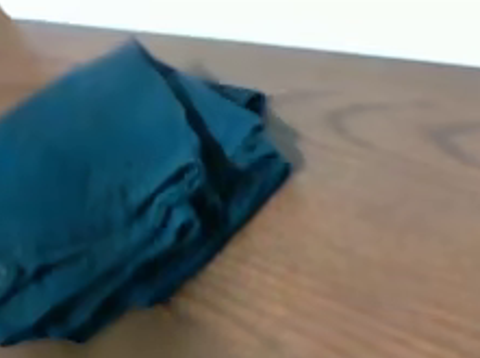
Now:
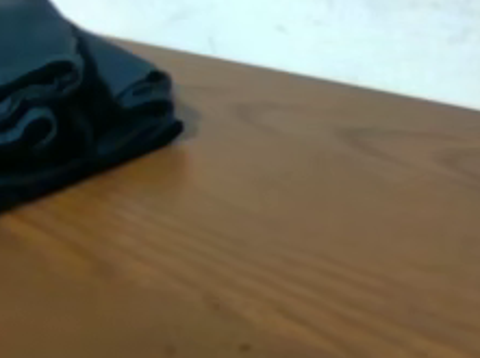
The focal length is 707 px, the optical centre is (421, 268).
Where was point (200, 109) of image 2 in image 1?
[298, 126]
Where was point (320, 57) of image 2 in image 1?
[393, 39]
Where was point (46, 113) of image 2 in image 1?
[187, 211]
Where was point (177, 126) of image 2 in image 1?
[286, 168]
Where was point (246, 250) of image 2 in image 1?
[375, 307]
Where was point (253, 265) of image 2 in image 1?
[384, 324]
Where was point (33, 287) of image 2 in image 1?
out of view
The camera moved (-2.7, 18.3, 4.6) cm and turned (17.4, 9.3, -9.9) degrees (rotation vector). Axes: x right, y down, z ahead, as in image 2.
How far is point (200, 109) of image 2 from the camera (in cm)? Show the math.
Match in image 1: (298, 126)
Lens distortion: small
Without the rotation = (298, 126) rotated by (-17.4, -9.3, 9.9) degrees = (187, 311)
Parallax in y = 311 - 109 = 202 px
Pixels from centre = 311 - 268 = 43 px
Depth = (focal length * move down - pixels from centre * move ahead) / parallax = (707 * 18.3 - 43 * 4.6) / 202 = (12938.1 - 197.8) / 202 = 12740.3 / 202 = 63.1 cm
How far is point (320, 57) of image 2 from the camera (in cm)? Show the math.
Match in image 1: (393, 39)
Lens distortion: small
Without the rotation = (393, 39) rotated by (-17.4, -9.3, 9.9) degrees = (301, 248)
Parallax in y = 248 - 57 = 191 px
Pixels from centre = 248 - 268 = -20 px
Depth = (focal length * move down - pixels from centre * move ahead) / parallax = (707 * 18.3 - (-20) * 4.6) / 191 = (12938.1 - (-92)) / 191 = 13030.1 / 191 = 68.2 cm
